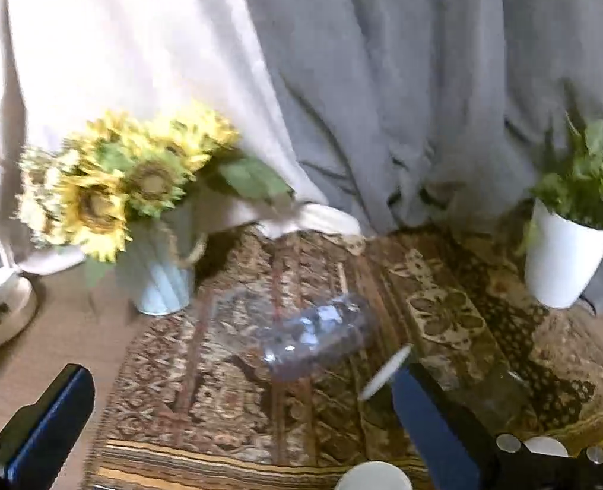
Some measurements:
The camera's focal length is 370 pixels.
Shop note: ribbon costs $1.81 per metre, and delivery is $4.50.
Identify the one closer to the camera: the spot at pixel column 94, row 313 or the spot at pixel column 44, row 236.

The spot at pixel column 44, row 236.

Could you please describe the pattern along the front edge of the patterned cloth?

Yellow and dark stripes

Quick one: depth of the sunflower vase at column 162, row 269? No need to be exact.

41 cm.

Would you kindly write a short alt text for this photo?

A robot gripper's view of clear objects on a patterned cloth, with sunflowers on the left and a potted plant on the right.

Which is closer: the spot at pixel column 65, row 487, the spot at pixel column 75, row 15?

The spot at pixel column 65, row 487.

What distance separates the spot at pixel column 237, row 416 from the camera? No need to be exact.

31 cm.

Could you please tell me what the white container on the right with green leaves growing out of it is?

It is a white plant pot.

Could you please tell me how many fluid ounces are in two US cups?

16 US fluid ounces

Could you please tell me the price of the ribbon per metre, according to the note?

$1.81 per metre

